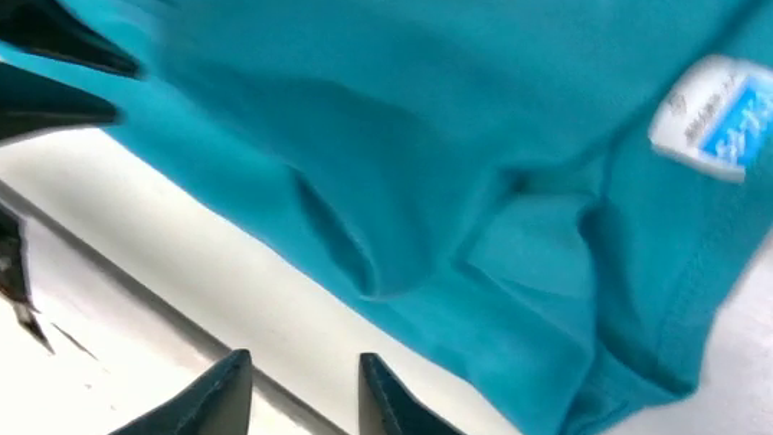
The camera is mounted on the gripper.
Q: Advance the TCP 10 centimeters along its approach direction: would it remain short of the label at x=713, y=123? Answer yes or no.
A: no
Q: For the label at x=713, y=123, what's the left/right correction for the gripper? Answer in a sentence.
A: Measured left/right from the fingertips, the label at x=713, y=123 sits 11.4 centimeters to the right.
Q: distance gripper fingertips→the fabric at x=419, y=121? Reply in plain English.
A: Straight-line range from the fingertips to the fabric at x=419, y=121: 11.1 centimeters.
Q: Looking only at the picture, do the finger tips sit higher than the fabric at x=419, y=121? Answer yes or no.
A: No.
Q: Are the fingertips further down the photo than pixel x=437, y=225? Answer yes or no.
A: Yes.
